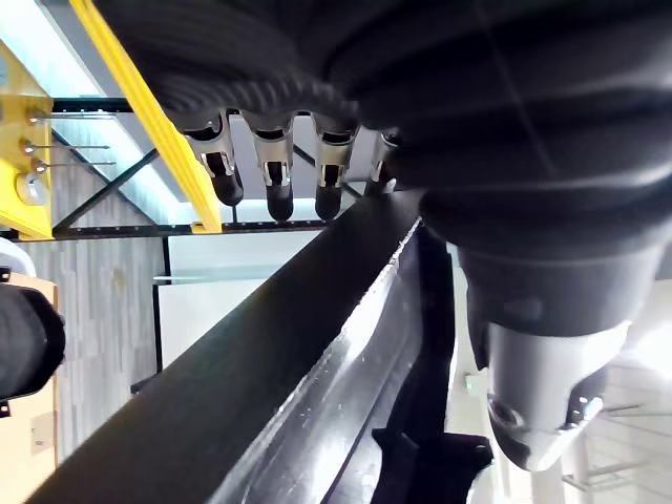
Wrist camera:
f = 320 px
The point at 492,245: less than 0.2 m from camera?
Yes

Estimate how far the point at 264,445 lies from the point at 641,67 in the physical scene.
0.095 m

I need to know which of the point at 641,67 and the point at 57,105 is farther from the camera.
The point at 57,105

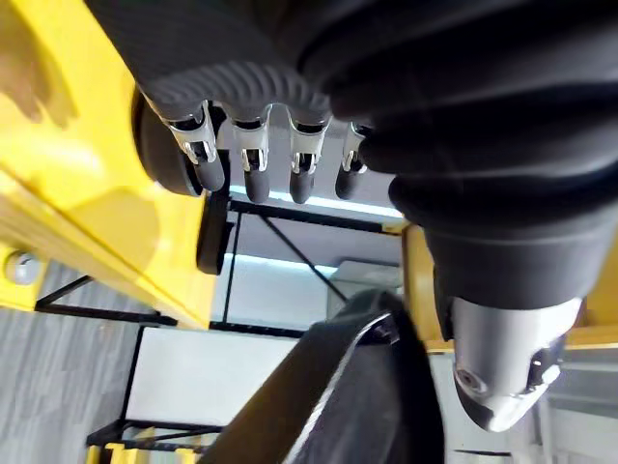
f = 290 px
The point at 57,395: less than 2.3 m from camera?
Yes

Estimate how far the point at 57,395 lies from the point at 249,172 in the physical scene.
1.603 m

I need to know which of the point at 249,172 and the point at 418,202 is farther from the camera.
The point at 249,172

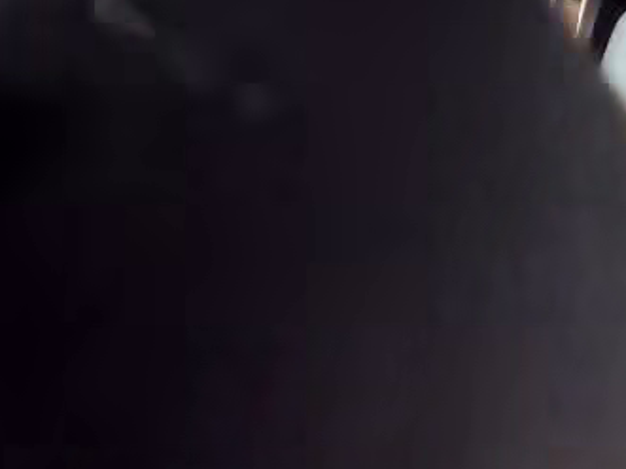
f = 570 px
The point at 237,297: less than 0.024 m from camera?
No

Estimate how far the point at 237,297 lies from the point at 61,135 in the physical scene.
0.017 m

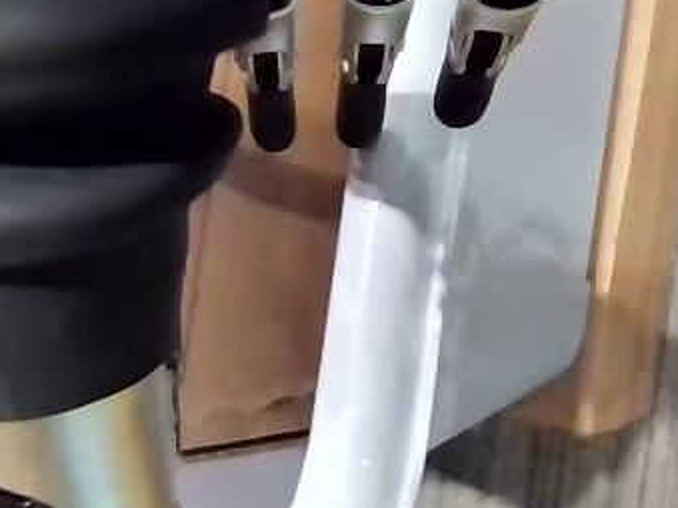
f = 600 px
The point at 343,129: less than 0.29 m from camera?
Yes

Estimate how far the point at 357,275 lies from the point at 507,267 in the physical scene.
0.120 m

